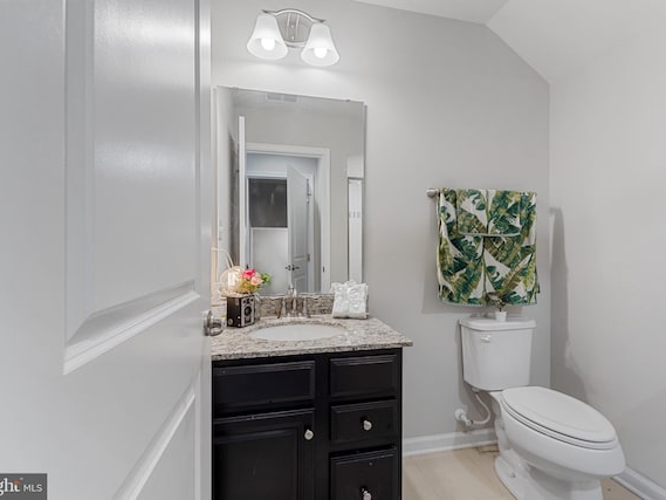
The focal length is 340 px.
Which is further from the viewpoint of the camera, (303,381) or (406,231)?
(406,231)

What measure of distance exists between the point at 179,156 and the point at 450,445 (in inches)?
84.2

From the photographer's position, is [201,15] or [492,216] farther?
[492,216]

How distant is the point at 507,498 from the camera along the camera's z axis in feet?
5.29

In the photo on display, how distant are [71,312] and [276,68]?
177cm

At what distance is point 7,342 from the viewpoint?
0.26 metres

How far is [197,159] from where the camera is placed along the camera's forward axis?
0.74 m

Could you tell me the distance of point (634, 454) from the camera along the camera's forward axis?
1.64 m

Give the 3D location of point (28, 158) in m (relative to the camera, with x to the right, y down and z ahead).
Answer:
(-0.24, -0.07, 0.28)

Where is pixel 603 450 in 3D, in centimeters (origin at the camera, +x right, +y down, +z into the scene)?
(100, 74, 125)

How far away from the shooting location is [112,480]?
0.39 meters

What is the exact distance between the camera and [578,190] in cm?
195

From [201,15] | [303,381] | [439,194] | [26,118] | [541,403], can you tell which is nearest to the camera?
[26,118]

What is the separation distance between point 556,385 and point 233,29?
2.73 m

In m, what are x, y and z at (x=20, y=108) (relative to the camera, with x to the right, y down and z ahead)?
(-0.24, -0.11, 0.27)

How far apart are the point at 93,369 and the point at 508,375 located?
1996 millimetres

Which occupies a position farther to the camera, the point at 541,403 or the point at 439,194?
the point at 439,194

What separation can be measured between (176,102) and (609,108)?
2159 mm

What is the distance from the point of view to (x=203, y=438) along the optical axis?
2.84ft

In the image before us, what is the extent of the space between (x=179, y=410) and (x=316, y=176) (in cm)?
139

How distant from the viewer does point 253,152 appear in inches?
69.2

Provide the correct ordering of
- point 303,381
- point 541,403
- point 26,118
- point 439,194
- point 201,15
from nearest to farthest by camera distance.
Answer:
point 26,118
point 201,15
point 303,381
point 541,403
point 439,194

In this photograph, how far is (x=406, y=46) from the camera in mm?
1926
